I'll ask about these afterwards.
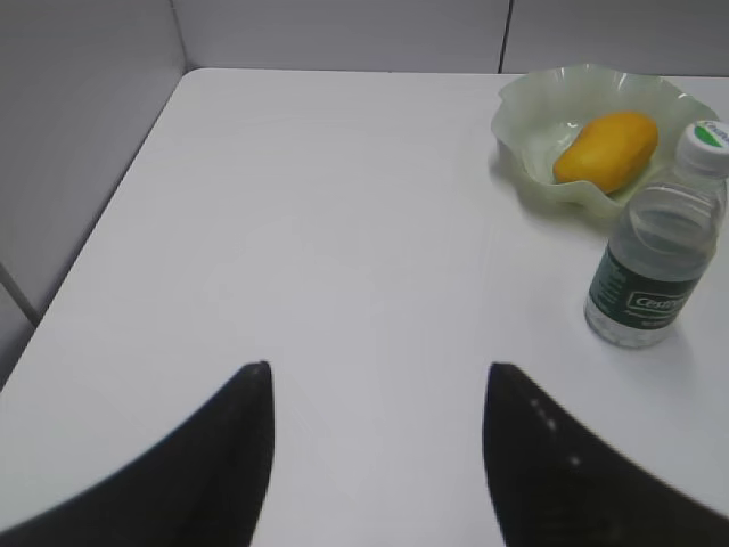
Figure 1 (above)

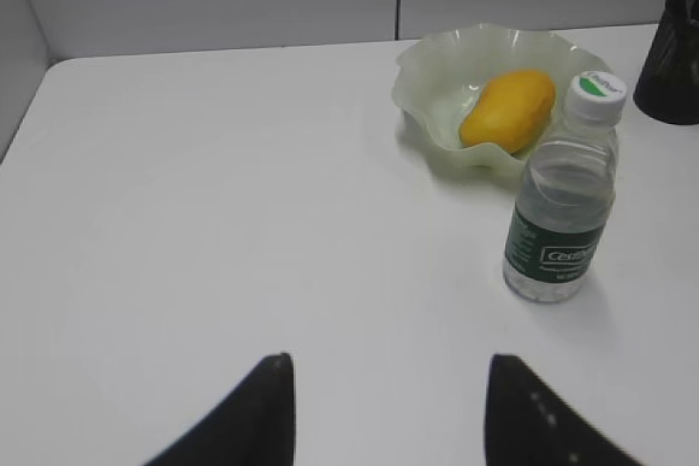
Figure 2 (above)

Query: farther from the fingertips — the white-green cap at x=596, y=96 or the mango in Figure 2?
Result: mango
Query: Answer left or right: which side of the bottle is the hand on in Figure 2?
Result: left
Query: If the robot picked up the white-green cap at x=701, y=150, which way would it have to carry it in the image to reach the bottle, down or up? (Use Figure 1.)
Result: down
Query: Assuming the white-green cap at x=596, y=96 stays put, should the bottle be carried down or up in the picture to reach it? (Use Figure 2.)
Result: up
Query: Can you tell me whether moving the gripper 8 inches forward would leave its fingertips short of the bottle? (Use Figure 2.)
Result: Yes
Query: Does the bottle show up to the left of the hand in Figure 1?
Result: No
